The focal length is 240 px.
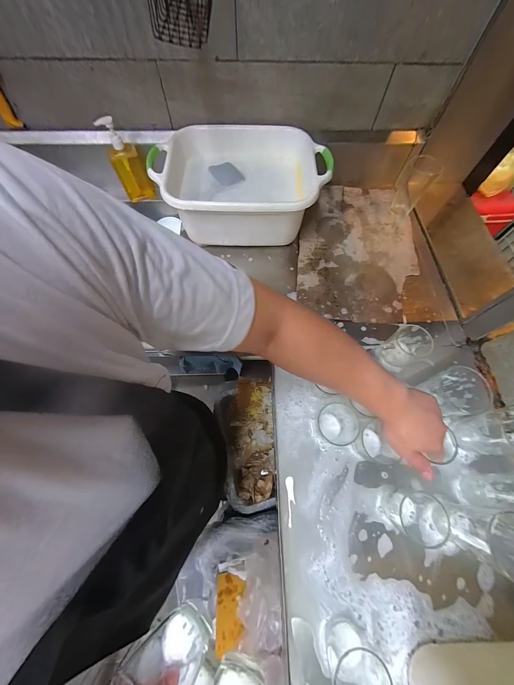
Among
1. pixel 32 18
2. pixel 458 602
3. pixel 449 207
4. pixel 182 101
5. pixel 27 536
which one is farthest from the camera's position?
pixel 449 207

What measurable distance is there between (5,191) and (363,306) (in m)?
0.681

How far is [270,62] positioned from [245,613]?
1.354m

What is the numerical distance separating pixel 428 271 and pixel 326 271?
11.72 inches

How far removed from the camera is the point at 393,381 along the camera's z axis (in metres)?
0.338

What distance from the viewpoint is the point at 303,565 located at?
0.442m

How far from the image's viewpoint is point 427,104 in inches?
27.88

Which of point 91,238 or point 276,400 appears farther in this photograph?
point 276,400

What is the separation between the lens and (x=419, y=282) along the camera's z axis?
690 mm

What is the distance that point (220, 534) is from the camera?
65.4 cm

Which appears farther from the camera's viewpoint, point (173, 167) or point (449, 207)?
point (449, 207)

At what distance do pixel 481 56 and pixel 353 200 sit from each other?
383 millimetres

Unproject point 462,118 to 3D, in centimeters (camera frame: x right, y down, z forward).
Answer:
(57.2, -62.3, 67.5)

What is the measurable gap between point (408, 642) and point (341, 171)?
3.913 feet

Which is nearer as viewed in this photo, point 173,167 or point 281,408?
point 281,408

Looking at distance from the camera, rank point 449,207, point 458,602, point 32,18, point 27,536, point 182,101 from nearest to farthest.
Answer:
point 27,536 → point 458,602 → point 32,18 → point 182,101 → point 449,207

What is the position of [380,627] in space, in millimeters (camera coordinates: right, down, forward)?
(208, 479, 408)

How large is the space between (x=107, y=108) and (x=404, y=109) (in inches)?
33.55

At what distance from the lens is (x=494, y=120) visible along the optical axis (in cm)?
68.9

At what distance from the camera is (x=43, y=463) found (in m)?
0.134

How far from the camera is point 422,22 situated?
0.525m

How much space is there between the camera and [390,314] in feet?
2.129

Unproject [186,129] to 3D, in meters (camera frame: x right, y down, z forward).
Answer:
(-0.207, -0.622, 0.710)
